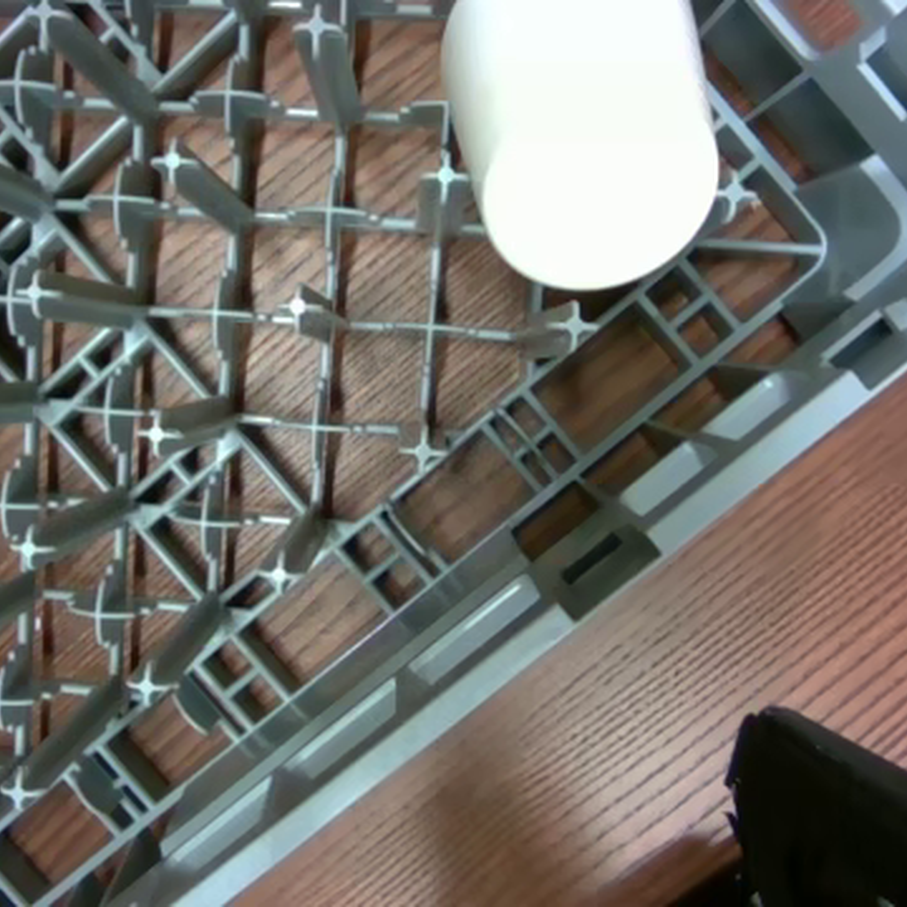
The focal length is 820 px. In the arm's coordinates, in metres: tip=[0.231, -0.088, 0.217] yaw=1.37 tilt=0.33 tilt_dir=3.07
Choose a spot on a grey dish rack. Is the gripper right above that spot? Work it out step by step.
Grey dish rack: pixel (885, 212)
Where the gripper would land: (375, 480)
Error right in the picture ≈ 0.153 m
Error up in the picture ≈ 0.091 m
Picture right, in the arm's axes = (cos(yaw), sin(yaw)) = (cos(1.37), sin(1.37)) = (0.199, 0.980)
Picture up, in the arm's axes = (-sin(yaw), cos(yaw)) = (-0.980, 0.199)
Move = error right × picture right + error up × picture up = 0.153 × (0.199, 0.980) + 0.091 × (-0.980, 0.199) = (-0.059, 0.168) m
Target = tip + move = (0.231, -0.088) + (-0.059, 0.168) = (0.172, 0.080) m
Distance to move = √((-0.059)² + 0.168²) = 0.178 m
Lined up (within 0.02 m)? 0.178 ≥ 0.02, so no
